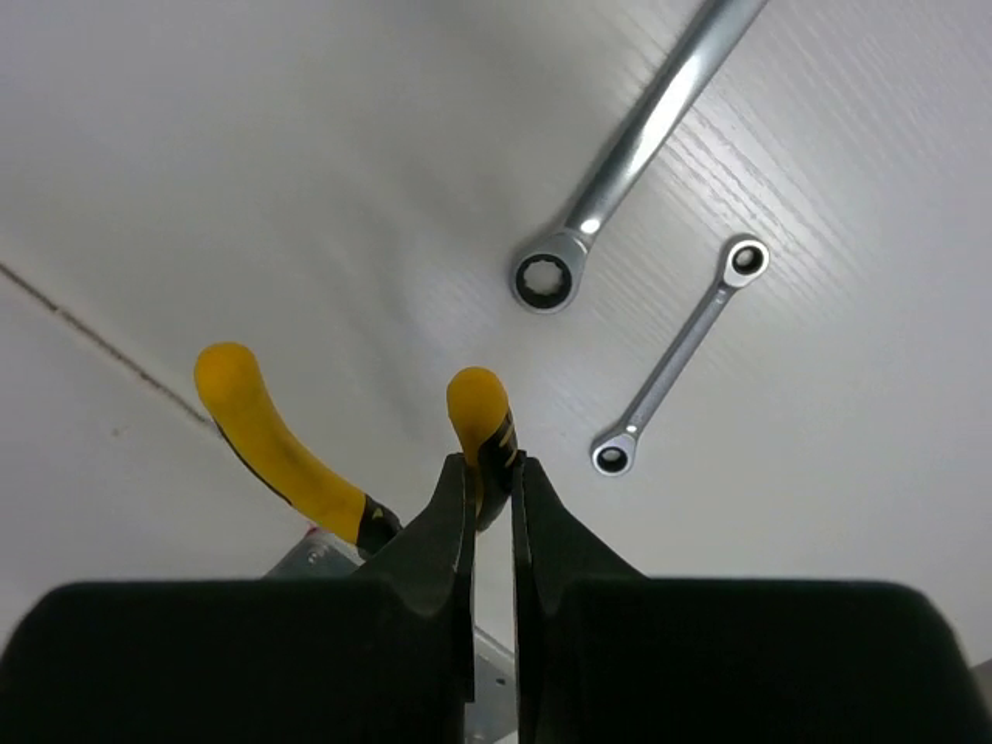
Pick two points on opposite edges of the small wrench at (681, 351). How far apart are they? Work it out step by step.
Physical size ≈ 13.5 cm
Opposite edges: (600, 471), (757, 240)
Apparent size = √((757 − 600)² + (471 − 240)²) = 279 px
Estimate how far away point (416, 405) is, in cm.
31.9
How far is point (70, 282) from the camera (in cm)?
30.9
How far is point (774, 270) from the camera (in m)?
0.270
